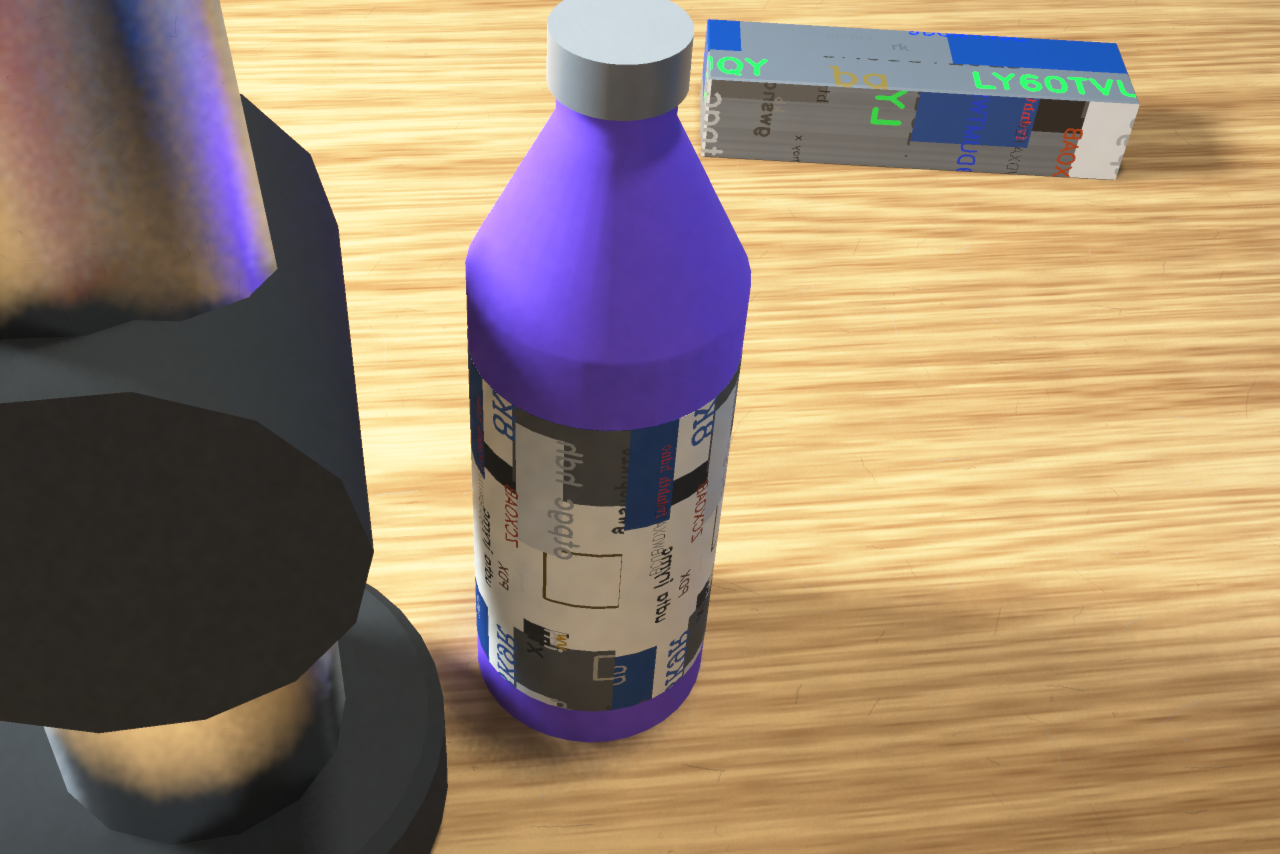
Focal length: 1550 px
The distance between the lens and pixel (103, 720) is 30.6 centimeters.
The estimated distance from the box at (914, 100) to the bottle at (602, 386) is 32.9 centimeters.
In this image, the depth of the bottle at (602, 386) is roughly 34.0 centimeters.
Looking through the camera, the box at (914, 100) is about 62.2 centimeters away.
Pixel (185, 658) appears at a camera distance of 29.8 centimeters.
